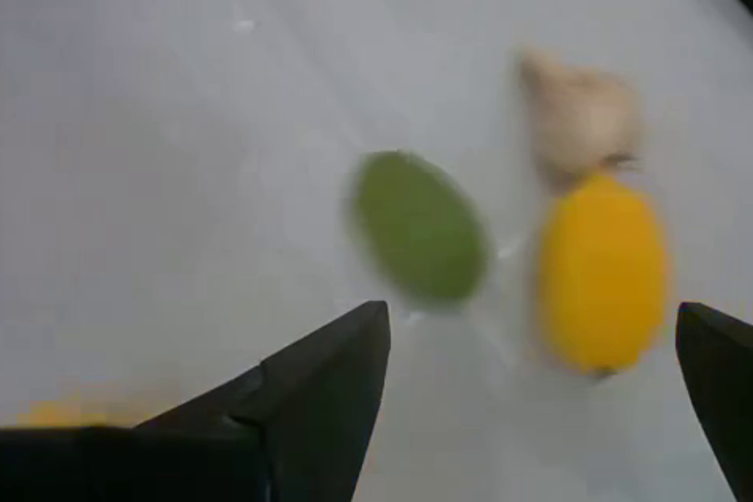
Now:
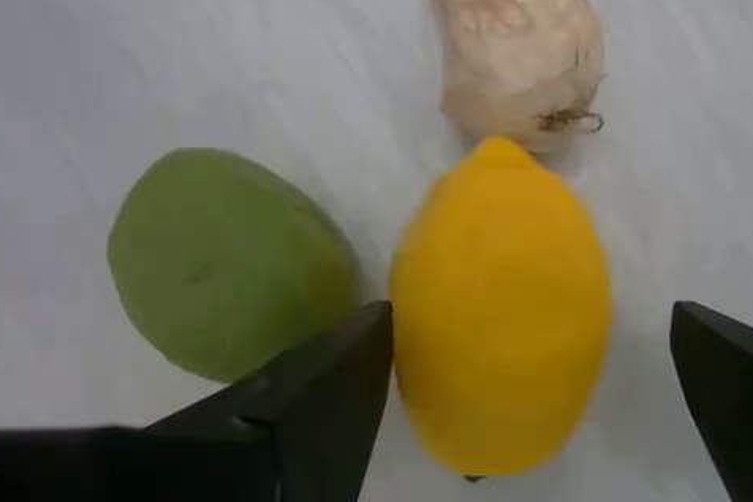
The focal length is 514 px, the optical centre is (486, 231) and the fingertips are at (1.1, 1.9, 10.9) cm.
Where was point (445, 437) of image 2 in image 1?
[572, 345]
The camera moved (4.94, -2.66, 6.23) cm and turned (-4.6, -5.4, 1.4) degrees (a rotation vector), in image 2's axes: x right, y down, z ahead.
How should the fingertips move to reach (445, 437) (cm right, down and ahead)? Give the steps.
Same point in image 1: (572, 345)
Lens distortion: small
With the camera's turn undone = (572, 345) rotated by (4.6, 5.4, -1.4) degrees = (623, 302)
Shift in x = 623 − 445 = 178 px
Pixels from centre = 623 − 486 = 137 px
Depth = (focal length × move right − pixels from centre × move ahead) ÷ shift = (514 × 4.94 − 137 × 6.23) ÷ 178 = (2539.16 − 853.51) ÷ 178 = 1685.65 ÷ 178 = 9.5 cm
Right of the camera = (x − centre x) × depth ÷ focal length = (445 − 486) × 9.5 ÷ 514 = -0.8 cm
Down from the camera = (y − centre y) × depth ÷ focal length = (437 − 231) × 9.5 ÷ 514 = 3.8 cm
Offset = (right, down, depth) − fingertips = (-0.8, 3.8, 9.5) − (1.1, 1.9, 10.9) = (-1.9, 1.9, -1.4) cm
Would closing now pinch that exact spot? maybe
